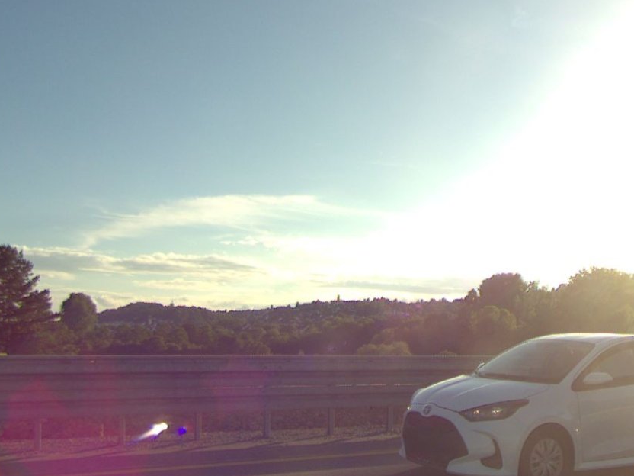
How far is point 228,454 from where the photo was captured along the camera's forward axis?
27.4 ft

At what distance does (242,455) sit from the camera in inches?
327

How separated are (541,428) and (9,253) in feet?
264

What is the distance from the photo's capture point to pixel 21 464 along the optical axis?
7.60 metres

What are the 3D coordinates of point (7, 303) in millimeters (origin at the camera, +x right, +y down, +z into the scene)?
(-31796, 6712, 79341)

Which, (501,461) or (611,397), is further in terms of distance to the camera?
(501,461)

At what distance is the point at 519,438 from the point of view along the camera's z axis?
23.4ft

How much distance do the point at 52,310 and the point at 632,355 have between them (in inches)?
3142

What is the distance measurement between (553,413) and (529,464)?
0.53 meters

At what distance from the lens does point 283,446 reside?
8917mm

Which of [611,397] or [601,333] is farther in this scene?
[601,333]

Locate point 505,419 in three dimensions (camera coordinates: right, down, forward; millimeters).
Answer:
(1942, 1777, 7441)

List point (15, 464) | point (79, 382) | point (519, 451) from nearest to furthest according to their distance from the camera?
1. point (519, 451)
2. point (15, 464)
3. point (79, 382)

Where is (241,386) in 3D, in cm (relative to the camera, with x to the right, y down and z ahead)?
(-102, 196, 1022)

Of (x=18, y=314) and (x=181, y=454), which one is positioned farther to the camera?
(x=18, y=314)

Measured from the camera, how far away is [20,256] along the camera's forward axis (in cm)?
8167

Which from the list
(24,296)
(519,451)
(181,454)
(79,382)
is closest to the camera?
(519,451)

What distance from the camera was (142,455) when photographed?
8.18m

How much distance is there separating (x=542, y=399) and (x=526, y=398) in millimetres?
174

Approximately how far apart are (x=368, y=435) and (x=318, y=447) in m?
1.26

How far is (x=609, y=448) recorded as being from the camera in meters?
7.17

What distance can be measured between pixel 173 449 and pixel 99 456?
35.2 inches

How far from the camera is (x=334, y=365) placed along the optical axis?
35.6 ft
